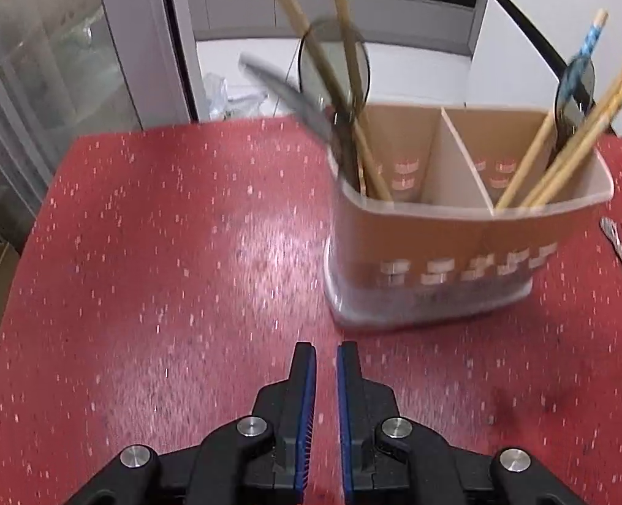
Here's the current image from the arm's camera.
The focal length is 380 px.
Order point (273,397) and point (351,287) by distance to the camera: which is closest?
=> point (273,397)
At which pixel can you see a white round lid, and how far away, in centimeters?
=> Not found.
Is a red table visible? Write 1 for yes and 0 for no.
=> 1
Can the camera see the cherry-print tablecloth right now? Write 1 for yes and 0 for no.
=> 0
